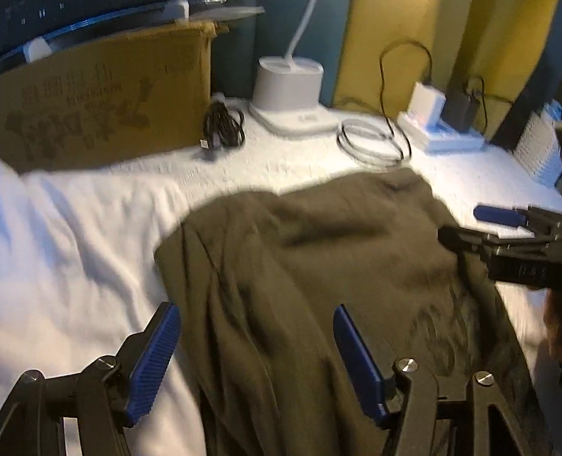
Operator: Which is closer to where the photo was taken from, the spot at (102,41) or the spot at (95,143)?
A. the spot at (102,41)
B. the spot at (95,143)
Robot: A. the spot at (102,41)
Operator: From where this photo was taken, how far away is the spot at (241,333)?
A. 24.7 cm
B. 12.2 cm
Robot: B. 12.2 cm
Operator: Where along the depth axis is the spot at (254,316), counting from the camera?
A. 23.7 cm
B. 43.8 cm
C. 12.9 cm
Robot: C. 12.9 cm
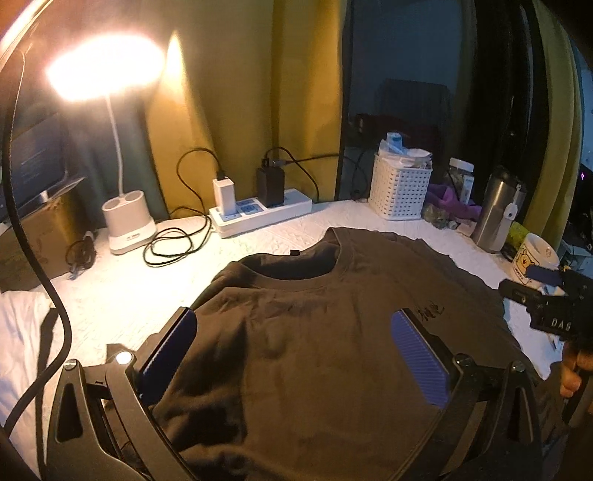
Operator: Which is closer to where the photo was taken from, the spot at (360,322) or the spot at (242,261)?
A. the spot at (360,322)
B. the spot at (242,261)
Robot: A. the spot at (360,322)
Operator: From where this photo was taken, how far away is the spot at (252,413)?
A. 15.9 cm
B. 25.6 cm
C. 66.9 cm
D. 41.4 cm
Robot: A. 15.9 cm
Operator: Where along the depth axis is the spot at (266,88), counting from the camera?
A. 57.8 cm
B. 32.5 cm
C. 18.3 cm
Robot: B. 32.5 cm
